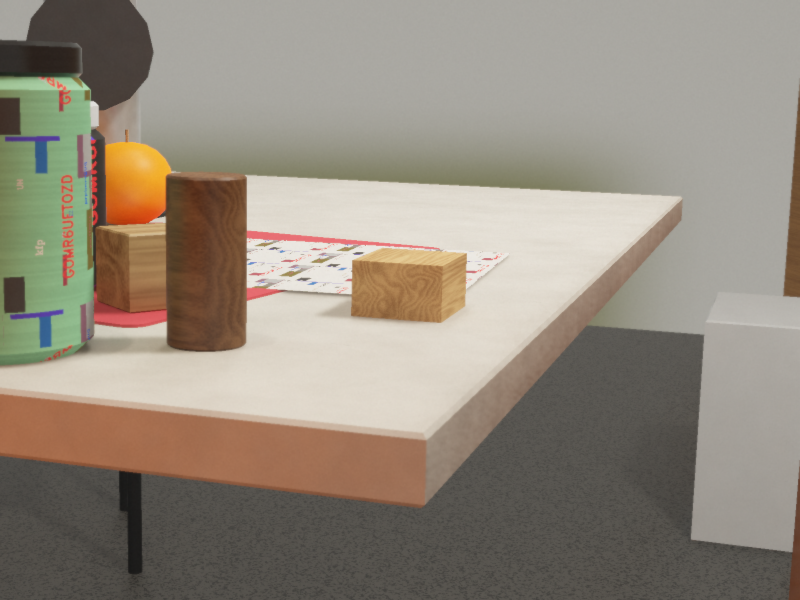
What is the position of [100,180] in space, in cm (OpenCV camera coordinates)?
(-16.6, -6.6, 71.4)

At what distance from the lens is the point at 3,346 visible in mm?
545

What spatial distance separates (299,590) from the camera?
8.195 ft

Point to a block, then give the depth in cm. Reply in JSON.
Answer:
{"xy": [132, 267], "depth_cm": 66.2}

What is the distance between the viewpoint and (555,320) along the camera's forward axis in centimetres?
70.2

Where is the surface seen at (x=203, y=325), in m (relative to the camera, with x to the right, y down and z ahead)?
(-0.089, 0.012, 0.585)

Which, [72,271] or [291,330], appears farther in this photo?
[291,330]

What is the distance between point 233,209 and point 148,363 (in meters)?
0.079

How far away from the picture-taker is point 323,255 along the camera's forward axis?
894 mm

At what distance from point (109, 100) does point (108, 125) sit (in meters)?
0.029

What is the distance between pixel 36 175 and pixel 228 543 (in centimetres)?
227.9

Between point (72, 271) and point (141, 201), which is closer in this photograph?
point (72, 271)

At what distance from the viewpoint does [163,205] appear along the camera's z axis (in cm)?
102.6

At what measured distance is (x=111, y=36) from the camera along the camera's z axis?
1056mm

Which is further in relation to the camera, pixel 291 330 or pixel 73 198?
pixel 291 330

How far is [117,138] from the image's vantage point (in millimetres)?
1093

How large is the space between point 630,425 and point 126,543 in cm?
162.1

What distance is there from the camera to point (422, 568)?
2624mm
